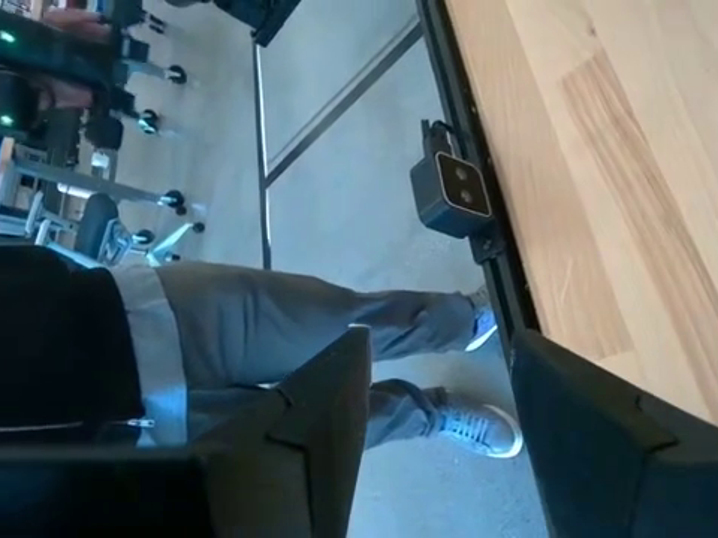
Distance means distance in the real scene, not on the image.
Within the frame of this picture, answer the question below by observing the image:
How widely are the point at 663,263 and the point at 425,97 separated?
1.540 metres

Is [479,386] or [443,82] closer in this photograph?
[443,82]

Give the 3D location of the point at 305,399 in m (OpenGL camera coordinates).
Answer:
(-0.008, -0.019, -0.072)

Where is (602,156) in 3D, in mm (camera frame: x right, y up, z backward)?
(146, 68, -279)

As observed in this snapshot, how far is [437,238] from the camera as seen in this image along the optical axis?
149.5 centimetres

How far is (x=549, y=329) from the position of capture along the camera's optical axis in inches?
11.26

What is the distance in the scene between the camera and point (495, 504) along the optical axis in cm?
113.0

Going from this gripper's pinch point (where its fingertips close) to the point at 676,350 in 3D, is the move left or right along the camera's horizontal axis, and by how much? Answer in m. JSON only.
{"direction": "right", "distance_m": 0.139}

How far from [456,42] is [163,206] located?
345.8 cm

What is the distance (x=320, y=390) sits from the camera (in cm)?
7.5

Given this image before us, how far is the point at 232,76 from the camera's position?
3182 mm

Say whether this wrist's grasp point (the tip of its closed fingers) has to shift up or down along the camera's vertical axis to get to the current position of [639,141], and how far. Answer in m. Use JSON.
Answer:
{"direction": "up", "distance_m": 0.091}

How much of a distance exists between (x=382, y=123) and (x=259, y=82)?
51.77 inches

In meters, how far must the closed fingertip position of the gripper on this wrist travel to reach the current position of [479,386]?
1.184

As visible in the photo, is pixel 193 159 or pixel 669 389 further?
pixel 193 159

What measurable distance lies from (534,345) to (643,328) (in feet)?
0.631

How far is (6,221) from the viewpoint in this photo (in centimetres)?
314.0

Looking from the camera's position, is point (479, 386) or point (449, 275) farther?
point (449, 275)

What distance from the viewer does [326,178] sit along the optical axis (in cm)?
206.4

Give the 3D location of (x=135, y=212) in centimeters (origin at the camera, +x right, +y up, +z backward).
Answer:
(-166.0, 42.1, -377.1)

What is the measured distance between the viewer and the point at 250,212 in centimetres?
257.2

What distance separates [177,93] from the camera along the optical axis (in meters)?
4.088

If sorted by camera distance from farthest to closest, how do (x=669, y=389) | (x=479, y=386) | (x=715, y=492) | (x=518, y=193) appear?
(x=479, y=386) → (x=518, y=193) → (x=669, y=389) → (x=715, y=492)

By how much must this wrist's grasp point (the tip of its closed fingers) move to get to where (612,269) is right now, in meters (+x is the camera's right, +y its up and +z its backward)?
(0.123, 0.017, -0.154)

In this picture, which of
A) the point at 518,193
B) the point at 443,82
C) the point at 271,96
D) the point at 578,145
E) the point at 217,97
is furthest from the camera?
the point at 217,97

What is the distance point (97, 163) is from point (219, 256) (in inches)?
57.93

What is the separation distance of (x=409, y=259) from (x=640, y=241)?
1.330m
